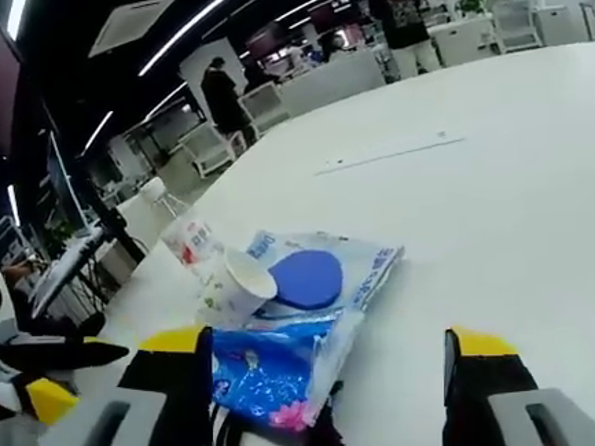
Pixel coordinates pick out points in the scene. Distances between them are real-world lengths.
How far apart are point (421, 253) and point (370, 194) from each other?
156 millimetres

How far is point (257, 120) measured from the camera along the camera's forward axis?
3.037 m

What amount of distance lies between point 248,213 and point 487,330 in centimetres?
48.2

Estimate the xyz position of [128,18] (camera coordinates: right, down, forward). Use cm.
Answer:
(-191.7, -214.6, 214.9)

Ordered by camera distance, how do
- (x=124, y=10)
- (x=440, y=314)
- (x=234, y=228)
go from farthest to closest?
(x=124, y=10), (x=234, y=228), (x=440, y=314)

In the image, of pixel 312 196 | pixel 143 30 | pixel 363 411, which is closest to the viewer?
pixel 363 411

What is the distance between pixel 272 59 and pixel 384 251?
369.9cm

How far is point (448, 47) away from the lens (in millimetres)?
2208

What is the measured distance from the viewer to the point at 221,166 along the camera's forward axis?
3.093m

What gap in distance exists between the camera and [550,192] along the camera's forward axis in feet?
0.722

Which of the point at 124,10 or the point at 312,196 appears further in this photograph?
the point at 124,10

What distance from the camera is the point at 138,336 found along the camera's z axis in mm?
406

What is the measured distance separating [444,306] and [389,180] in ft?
0.785

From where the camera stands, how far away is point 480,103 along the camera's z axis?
0.459m

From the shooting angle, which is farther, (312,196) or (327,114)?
(327,114)

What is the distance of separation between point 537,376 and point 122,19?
3622 millimetres

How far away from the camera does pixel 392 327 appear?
8.77 inches

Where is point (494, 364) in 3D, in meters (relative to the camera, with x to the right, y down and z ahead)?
(0.063, 0.049, 0.072)

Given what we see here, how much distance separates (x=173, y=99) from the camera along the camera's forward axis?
5.069m

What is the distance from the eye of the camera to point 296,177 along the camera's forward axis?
599 mm

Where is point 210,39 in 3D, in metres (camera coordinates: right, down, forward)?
(-1.855, -3.675, 4.831)

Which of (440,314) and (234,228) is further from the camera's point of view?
(234,228)

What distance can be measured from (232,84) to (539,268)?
3534 millimetres
